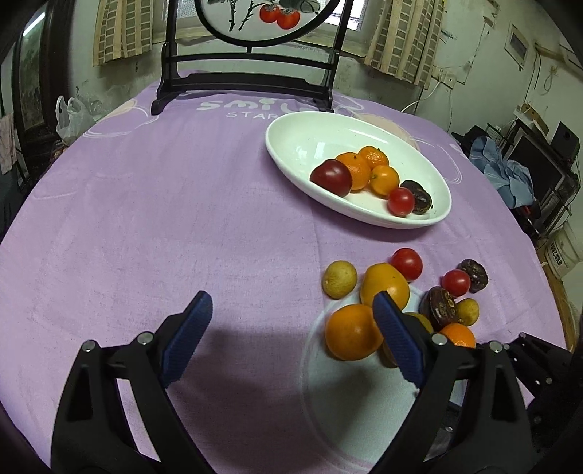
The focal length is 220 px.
(1) If you measured from the camera, how much farther would the spot at (110, 265) be than the spot at (389, 319) in inches? Tell me briefly.
Solution: by 1.8 inches
(2) How far is the spot at (262, 316) from where the picture was taken in inches? Tell me briefly.
Solution: About 5.6 inches.
(3) How much distance separates the camera from the spot at (225, 241) in inches? Tell me briefly.
Solution: 6.9 inches from the camera.
